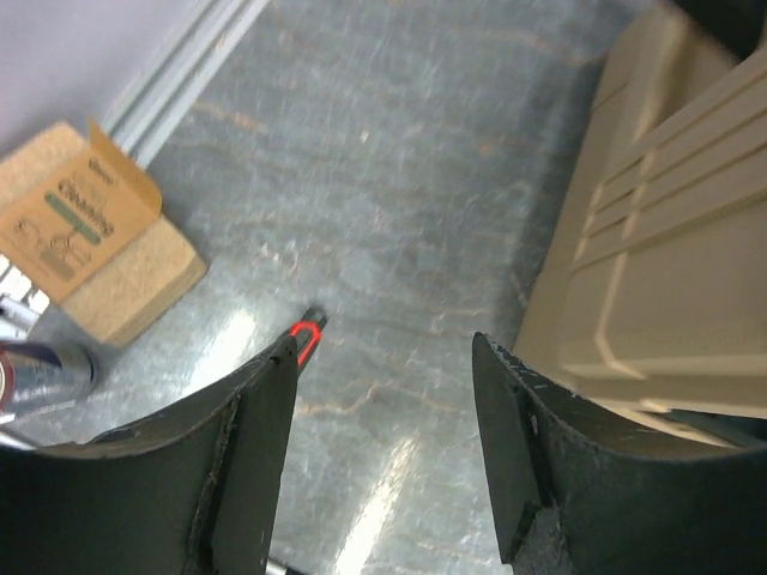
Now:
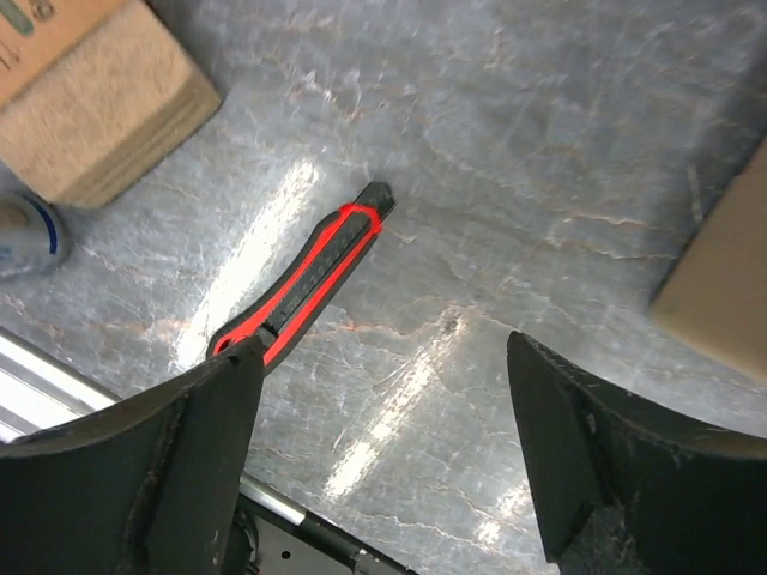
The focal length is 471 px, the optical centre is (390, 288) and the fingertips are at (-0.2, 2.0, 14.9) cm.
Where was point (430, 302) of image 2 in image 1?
[360, 383]
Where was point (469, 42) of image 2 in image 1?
[360, 218]
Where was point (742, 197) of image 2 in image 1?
[544, 287]
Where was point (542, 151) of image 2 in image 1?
[416, 276]
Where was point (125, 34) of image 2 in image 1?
[155, 237]
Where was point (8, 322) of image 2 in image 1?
[48, 442]
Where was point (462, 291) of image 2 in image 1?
[380, 373]
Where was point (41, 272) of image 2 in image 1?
[77, 400]
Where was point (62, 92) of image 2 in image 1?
[116, 274]
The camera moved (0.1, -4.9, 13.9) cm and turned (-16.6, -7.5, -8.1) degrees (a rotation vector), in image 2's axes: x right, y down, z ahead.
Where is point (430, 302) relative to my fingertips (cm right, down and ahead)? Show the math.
In image 1: (360, 383)
Lens distortion: small
With the camera's turn undone = (360, 383) rotated by (16.6, 7.5, 8.1) degrees = (419, 245)
Parallax in y = 245 - 302 = -57 px
Pixels from centre = 245 - 288 = -43 px
Depth = (focal length * move down - pixels from centre * move ahead) / parallax = (471 * (-4.9) - (-43) * 13.9) / (-57) = (-2307.9 - (-597.7)) / (-57) = -1710.2 / (-57) = 30.0 cm
Right of the camera = (x - centre x) * depth / focal length = (430 - 390) * 30.0 / 471 = 2.5 cm
Down from the camera = (y - centre y) * depth / focal length = (302 - 288) * 30.0 / 471 = 0.9 cm
Offset = (right, down, depth) - fingertips = (2.5, 0.9, 30.0) - (-0.2, 2.0, 14.9) = (2.7, -1.1, 15.1) cm
Between the fingers? no
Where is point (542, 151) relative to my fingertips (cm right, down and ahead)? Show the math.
In image 1: (416, 276)
Lens distortion: small
With the camera's turn undone = (416, 276) rotated by (16.6, 7.5, 8.1) degrees = (493, 142)
Parallax in x = 493 - 542 = -49 px
Pixels from centre = 493 - 390 = 103 px
Depth = (focal length * move right - pixels from centre * move ahead) / parallax = (471 * 0.1 - 103 * 13.9) / (-49) = (47.1 - 1431.7) / (-49) = -1384.6 / (-49) = 28.3 cm
Right of the camera = (x - centre x) * depth / focal length = (542 - 390) * 28.3 / 471 = 9.1 cm
Down from the camera = (y - centre y) * depth / focal length = (151 - 288) * 28.3 / 471 = -8.2 cm
Offset = (right, down, depth) - fingertips = (9.1, -8.2, 28.3) - (-0.2, 2.0, 14.9) = (9.3, -10.2, 13.4) cm
Between the fingers? no
